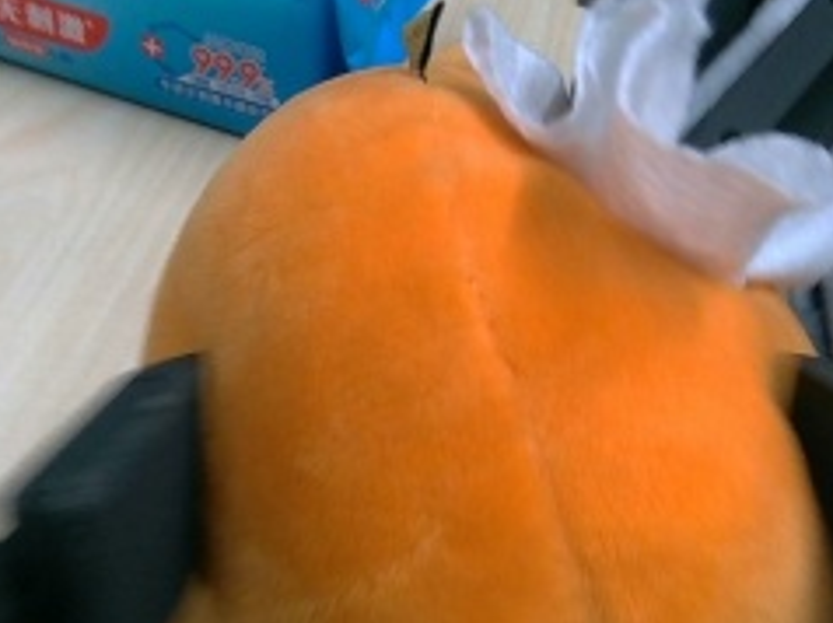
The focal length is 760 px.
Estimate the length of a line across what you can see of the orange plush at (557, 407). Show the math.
Physical size ≈ 6.5 cm
Edges: (204, 407), (782, 407)
Size in the image = 782 - 204 = 578 px
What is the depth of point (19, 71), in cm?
24.5
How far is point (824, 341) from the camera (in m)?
1.300
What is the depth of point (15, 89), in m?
0.239
